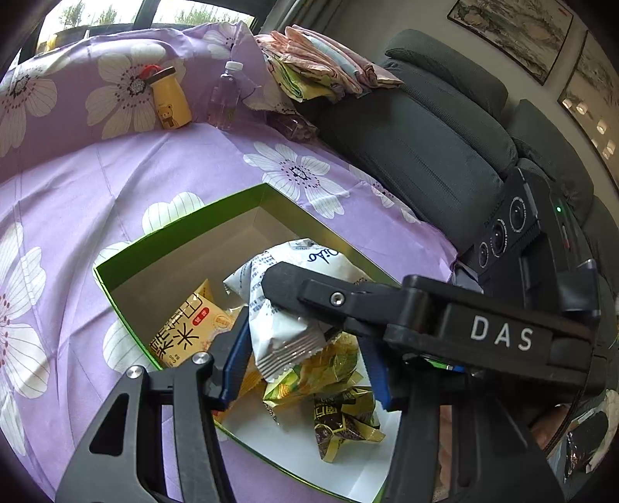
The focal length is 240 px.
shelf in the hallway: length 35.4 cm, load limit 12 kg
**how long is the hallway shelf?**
The hallway shelf is 35.4 cm long.

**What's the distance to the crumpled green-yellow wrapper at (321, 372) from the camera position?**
0.151 meters

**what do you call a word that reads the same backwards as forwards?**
a palindrome

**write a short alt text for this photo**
A black gripper holds a white packet over an open box of wrapped snacks on a flowery cloth.

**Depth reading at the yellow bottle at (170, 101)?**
0.342 meters

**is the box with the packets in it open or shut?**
open, with no lid on

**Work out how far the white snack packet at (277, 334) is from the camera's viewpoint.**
0.094 meters

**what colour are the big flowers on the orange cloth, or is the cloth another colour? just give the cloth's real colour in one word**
purple

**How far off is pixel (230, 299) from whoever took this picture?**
0.221 meters

